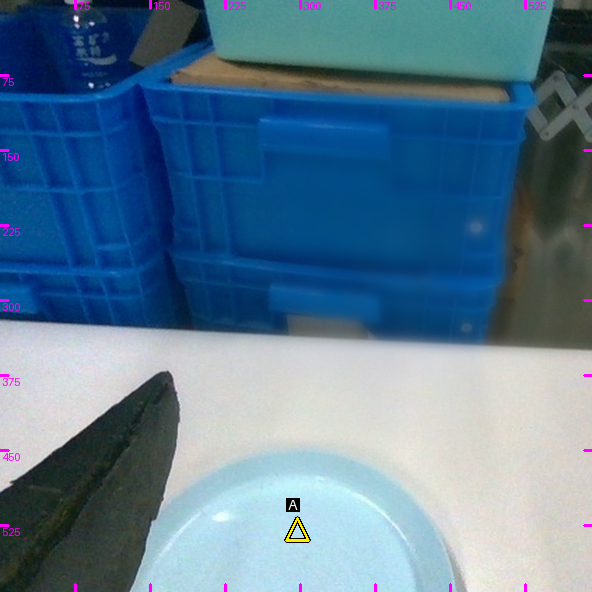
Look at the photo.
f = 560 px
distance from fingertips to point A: 28cm.
